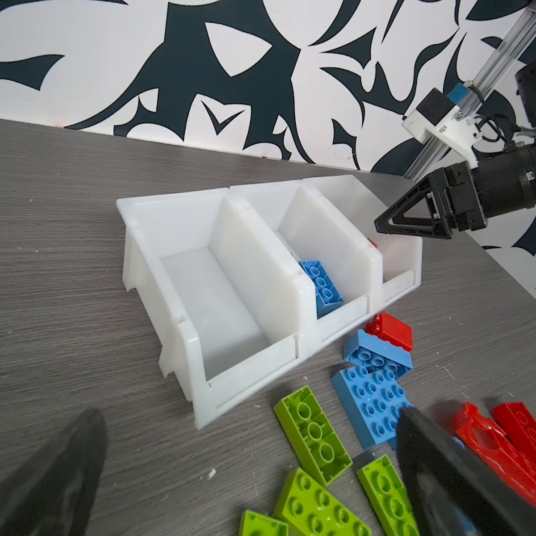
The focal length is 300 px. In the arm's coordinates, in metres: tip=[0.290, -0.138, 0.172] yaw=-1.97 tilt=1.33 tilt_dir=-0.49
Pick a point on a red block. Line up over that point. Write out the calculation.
Red block: at (512, 416)
Going straight down, the gripper lands at: (166, 528)
Gap right in the image: about 0.367 m
Gap up in the image: about 0.100 m
Image right, in the arm's axes = (cos(yaw), sin(yaw)) = (cos(-1.97), sin(-1.97)) = (-0.389, -0.921)
Image up, in the arm's axes = (-sin(yaw), cos(yaw)) = (0.921, -0.389)
Move = gap right * image right + gap up * image up = 0.367 * (-0.389, -0.921) + 0.100 * (0.921, -0.389) = (-0.051, -0.377) m
Goal = tip + move = (0.290, -0.138) + (-0.051, -0.377) = (0.239, -0.515) m
Distance to move = sqrt((-0.051)^2 + (-0.377)^2) = 0.380 m
Lined up to begin with (within 0.02 m)? 0.380 >= 0.02, so no
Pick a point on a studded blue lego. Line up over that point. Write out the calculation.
Studded blue lego: at (372, 395)
Going straight down, the gripper lands at: (166, 528)
Gap right in the image: about 0.180 m
Gap up in the image: about 0.096 m
Image right, in the arm's axes = (cos(yaw), sin(yaw)) = (cos(-1.97), sin(-1.97)) = (-0.389, -0.921)
Image up, in the arm's axes = (-sin(yaw), cos(yaw)) = (0.921, -0.389)
Move = gap right * image right + gap up * image up = 0.180 * (-0.389, -0.921) + 0.096 * (0.921, -0.389) = (0.018, -0.203) m
Goal = tip + move = (0.290, -0.138) + (0.018, -0.203) = (0.308, -0.341) m
Distance to move = sqrt(0.018^2 + (-0.203)^2) = 0.204 m
Lined up to begin with (within 0.02 m)? 0.204 >= 0.02, so no
